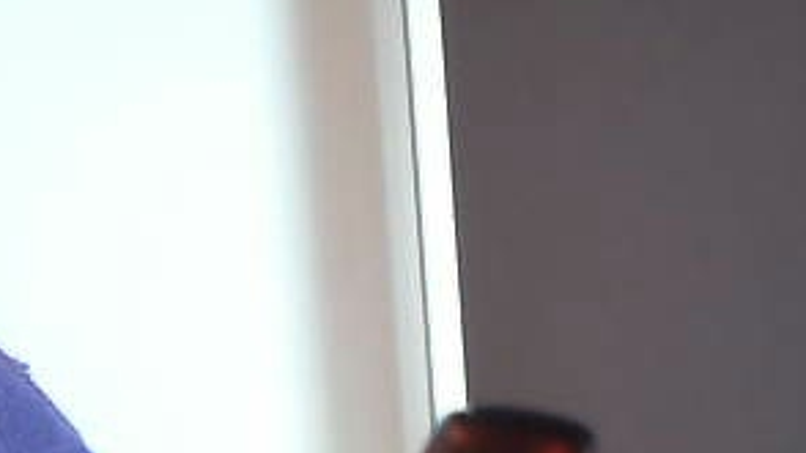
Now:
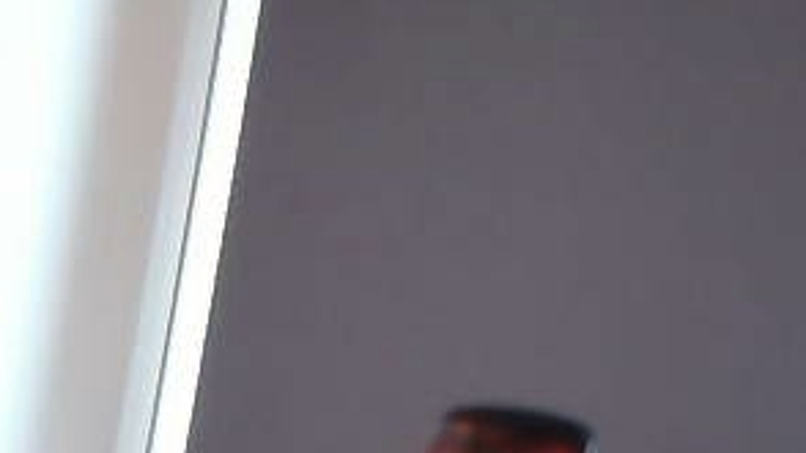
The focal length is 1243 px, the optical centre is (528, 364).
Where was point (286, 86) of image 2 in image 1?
out of view
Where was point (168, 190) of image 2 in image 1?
[386, 122]
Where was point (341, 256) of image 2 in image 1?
[569, 146]
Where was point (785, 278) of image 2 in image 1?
out of view
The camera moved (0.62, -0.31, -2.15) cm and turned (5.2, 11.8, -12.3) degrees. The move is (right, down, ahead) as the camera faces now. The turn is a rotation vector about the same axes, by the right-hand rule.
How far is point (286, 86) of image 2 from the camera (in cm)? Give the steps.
Match in image 1: out of view, so can't triangulate
Depth by eye ≈ 56.7 cm
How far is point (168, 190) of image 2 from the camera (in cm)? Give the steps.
Match in image 1: (386, 122)
Lens distortion: small
Without the rotation = (386, 122) rotated by (-5.2, -11.8, 12.3) degrees = (168, 176)
Parallax in y = 176 − 190 = -14 px
Pixels from centre = 176 − 364 = -188 px
Depth = (focal length × move down − pixels from centre × move ahead) / parallax = (1243 × (-0.31) − (-188) × (-2.15)) / (-14) = (-385.33 − 404.2) / (-14) = -789.53 / (-14) = 56.4 cm
